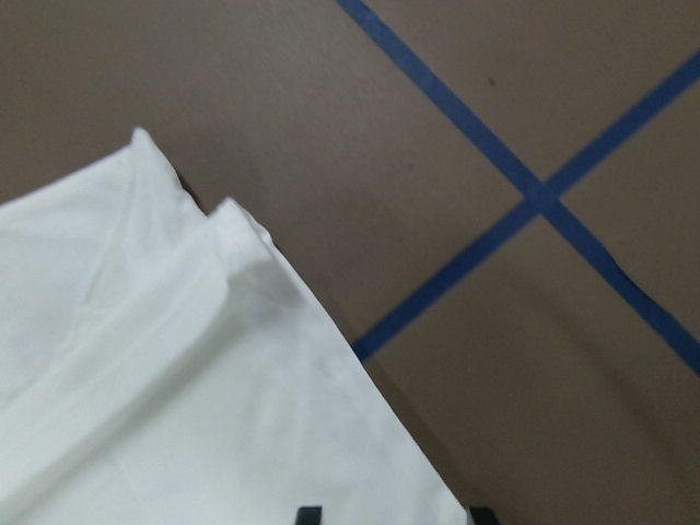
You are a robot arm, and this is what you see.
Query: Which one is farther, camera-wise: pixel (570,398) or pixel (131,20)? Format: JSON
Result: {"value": "pixel (131,20)"}
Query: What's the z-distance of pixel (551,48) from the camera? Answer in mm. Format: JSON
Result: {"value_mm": 236}
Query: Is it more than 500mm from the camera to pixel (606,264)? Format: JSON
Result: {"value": false}
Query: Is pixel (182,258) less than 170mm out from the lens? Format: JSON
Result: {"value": false}
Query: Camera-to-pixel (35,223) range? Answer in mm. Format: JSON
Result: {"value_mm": 269}
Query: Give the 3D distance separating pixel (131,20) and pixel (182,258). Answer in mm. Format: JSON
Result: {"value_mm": 136}
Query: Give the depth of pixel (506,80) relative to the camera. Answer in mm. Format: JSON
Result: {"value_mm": 238}
